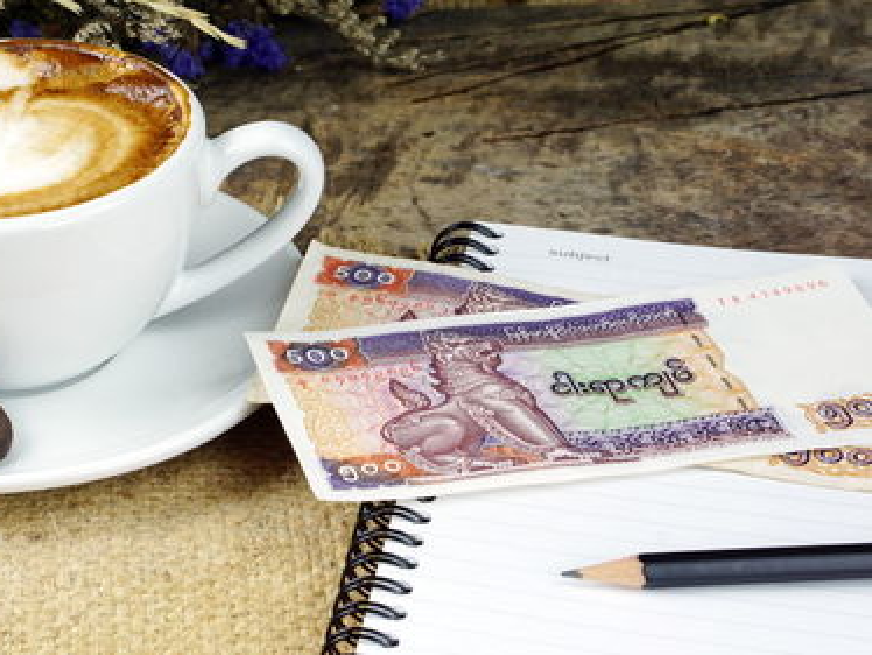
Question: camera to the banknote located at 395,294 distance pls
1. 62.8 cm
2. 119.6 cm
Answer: 1.

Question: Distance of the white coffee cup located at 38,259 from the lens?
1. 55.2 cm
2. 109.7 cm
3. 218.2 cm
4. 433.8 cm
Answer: 1.

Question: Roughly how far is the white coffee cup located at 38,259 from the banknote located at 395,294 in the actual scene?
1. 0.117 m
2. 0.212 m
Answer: 1.

